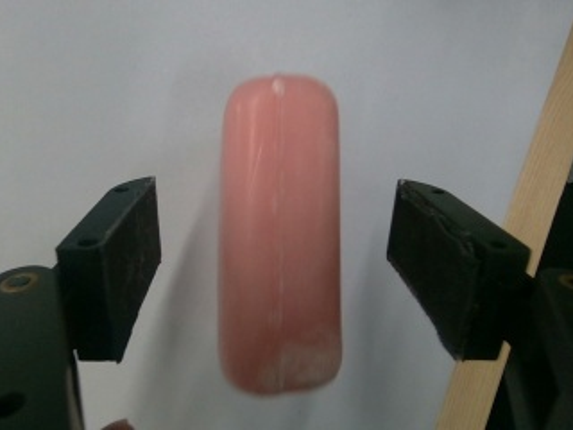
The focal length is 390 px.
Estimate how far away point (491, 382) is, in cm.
14.8
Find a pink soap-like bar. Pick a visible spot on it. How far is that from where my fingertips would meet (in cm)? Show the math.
Where the fingertips would meet: pixel (268, 198), depth ≈ 10.8 cm
Pink soap-like bar: pixel (280, 348), depth ≈ 8.8 cm
Forward = object depth − fingertip depth = 8.8 − 10.8 = -2.0 cm
Right of the fingertips ≈ 0.2 cm
Down from the fingertips ≈ 3.5 cm
Straight-line distance = √(forward² + right² + down²) = √((-2.0)² + 0.2² + 3.5²) = 4.0 cm
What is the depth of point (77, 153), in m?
0.142
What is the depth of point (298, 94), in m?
0.095
